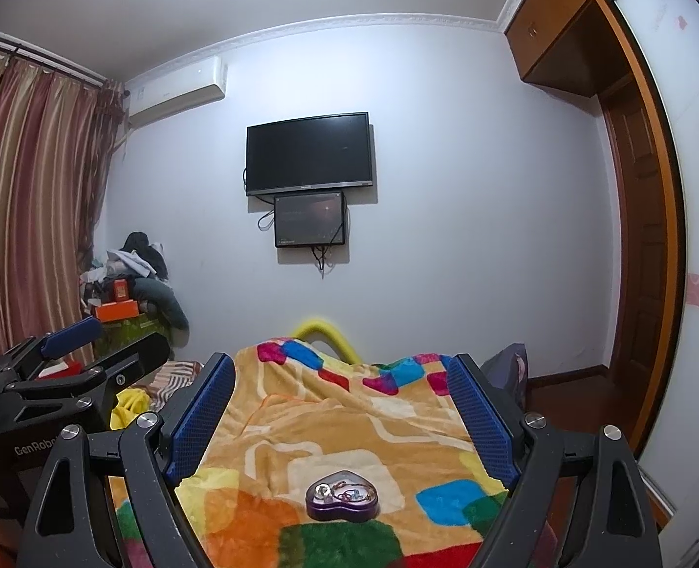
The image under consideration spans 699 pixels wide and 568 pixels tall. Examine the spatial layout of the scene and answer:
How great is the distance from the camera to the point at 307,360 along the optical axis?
92.9cm

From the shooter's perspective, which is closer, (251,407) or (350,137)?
(251,407)

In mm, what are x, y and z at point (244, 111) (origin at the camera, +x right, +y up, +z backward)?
(-658, 1091, -1607)

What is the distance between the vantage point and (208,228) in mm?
1714

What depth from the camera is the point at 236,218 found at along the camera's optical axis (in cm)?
169.2

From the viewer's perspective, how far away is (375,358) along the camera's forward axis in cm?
171.7

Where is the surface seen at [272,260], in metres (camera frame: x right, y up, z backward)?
(-0.446, 0.133, -1.703)

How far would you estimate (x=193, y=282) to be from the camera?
5.790 feet

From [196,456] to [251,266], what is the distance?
1.72 meters

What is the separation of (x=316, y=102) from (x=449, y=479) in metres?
1.86

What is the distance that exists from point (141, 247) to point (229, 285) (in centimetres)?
70.7

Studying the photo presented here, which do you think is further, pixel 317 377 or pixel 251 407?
pixel 317 377

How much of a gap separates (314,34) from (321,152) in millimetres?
954

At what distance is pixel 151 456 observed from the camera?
67 mm

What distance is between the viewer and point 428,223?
62.90 inches

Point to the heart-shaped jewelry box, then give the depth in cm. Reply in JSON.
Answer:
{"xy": [342, 496], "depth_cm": 35.5}

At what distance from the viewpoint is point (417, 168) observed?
1.56 metres

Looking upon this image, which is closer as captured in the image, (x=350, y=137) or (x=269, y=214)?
(x=350, y=137)
